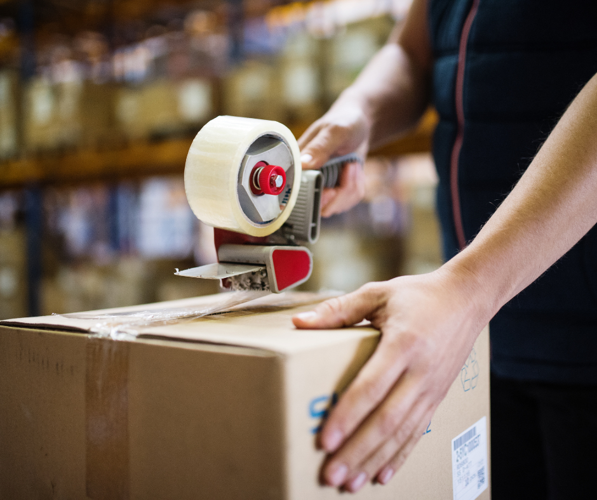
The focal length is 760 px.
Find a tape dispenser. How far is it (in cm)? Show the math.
Pixel: (256, 202)
Edge pixels: (239, 117), (274, 291)
Apparent size = √((274 − 239)² + (291 − 117)²) = 177 px
True size ≈ 15.3 cm
Depth = focal length × true size / apparent size = 760 × 15.3 / 177 = 65.7 cm
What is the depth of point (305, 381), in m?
0.500
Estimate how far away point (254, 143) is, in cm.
64.6
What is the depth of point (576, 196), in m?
0.575
